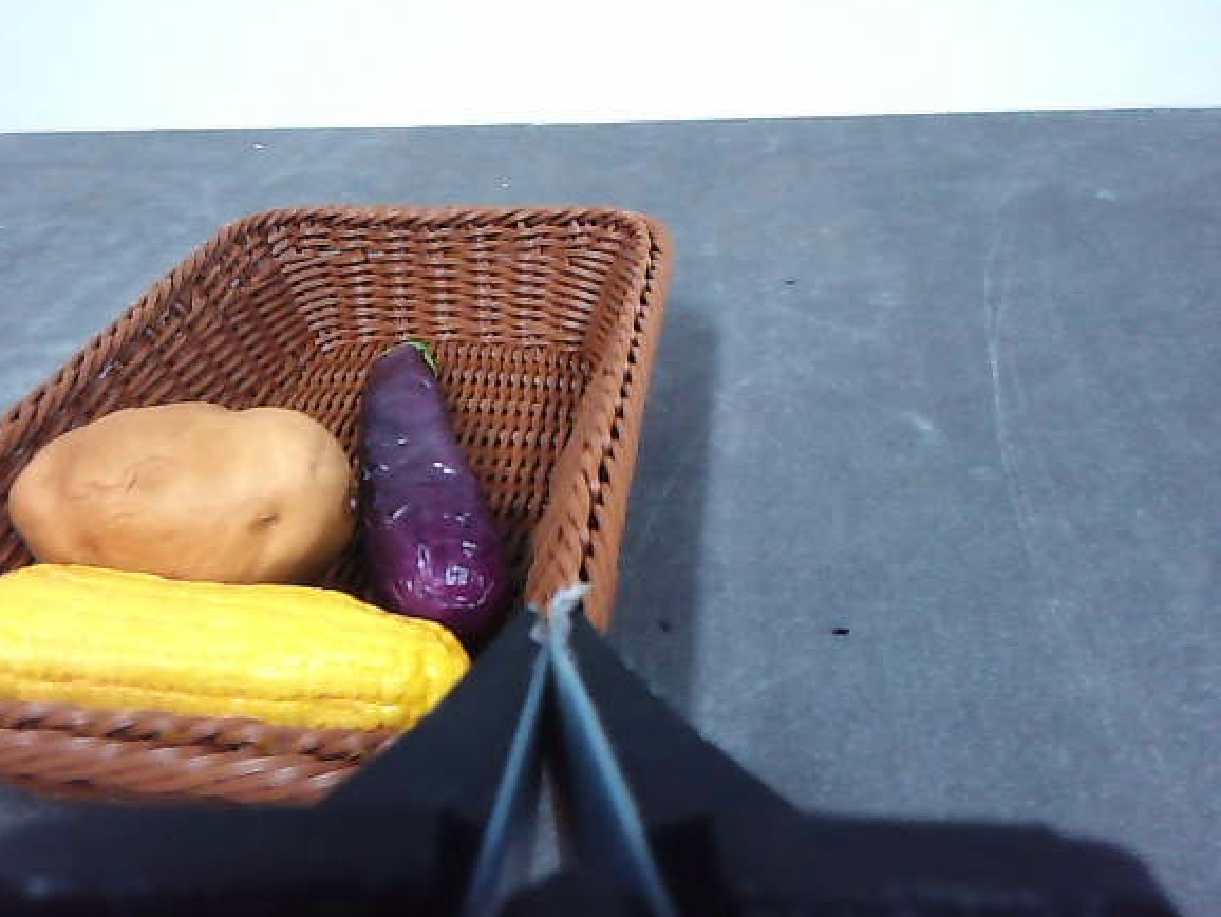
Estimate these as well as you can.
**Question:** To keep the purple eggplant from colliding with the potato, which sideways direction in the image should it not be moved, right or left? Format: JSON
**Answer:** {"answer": "left"}

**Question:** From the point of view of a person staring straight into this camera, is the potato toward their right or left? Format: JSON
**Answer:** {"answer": "right"}

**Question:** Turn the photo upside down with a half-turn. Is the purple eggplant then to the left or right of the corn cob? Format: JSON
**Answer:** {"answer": "left"}

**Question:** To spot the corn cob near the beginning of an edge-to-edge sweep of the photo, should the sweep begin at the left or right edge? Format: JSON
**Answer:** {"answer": "left"}

